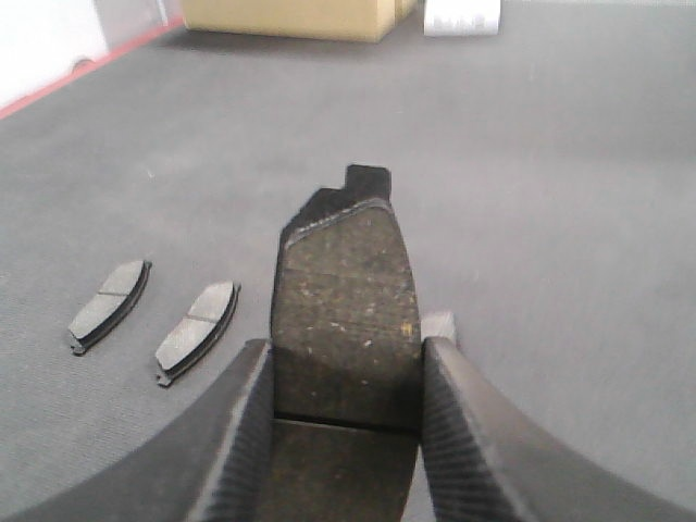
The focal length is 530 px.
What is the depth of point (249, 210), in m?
0.604
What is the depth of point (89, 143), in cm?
77.5
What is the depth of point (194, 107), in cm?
84.8
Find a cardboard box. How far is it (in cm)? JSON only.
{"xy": [361, 21], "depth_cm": 102.7}
